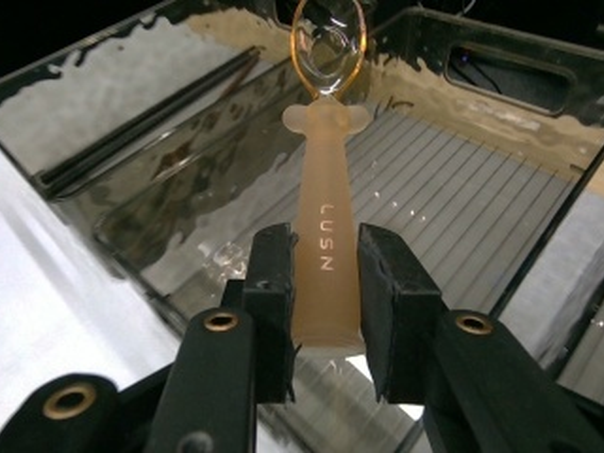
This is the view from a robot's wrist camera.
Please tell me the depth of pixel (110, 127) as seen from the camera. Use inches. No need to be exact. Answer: approx. 14 inches
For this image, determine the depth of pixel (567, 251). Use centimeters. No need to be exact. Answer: approx. 24 centimeters
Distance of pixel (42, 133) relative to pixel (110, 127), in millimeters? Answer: approx. 55 millimeters
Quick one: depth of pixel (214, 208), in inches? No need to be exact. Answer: approx. 10 inches
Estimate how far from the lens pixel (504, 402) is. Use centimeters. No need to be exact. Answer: approx. 5 centimeters
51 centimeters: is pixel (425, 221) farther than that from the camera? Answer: no
